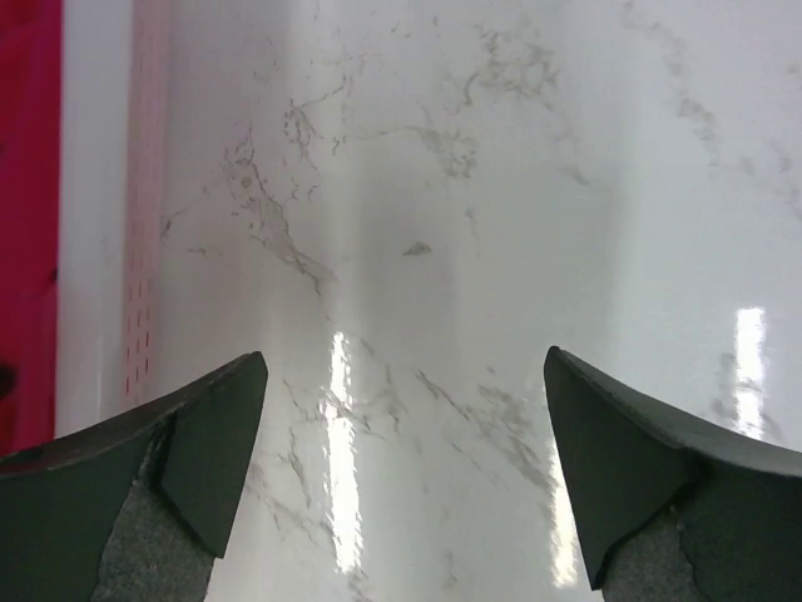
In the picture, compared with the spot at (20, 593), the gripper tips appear higher.
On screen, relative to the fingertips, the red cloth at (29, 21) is higher.
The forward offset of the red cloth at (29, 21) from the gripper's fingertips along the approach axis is 3.5 centimetres.
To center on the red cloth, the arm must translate left.
